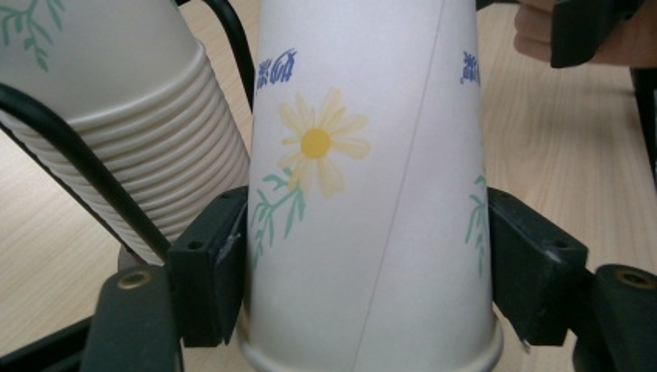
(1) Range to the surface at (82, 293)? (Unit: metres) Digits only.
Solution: 0.188
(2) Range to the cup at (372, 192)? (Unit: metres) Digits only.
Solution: 0.056
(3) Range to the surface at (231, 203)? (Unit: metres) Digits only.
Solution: 0.079
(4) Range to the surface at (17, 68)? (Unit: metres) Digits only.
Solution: 0.091
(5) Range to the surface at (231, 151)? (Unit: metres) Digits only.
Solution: 0.148
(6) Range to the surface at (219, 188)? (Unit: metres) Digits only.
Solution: 0.145
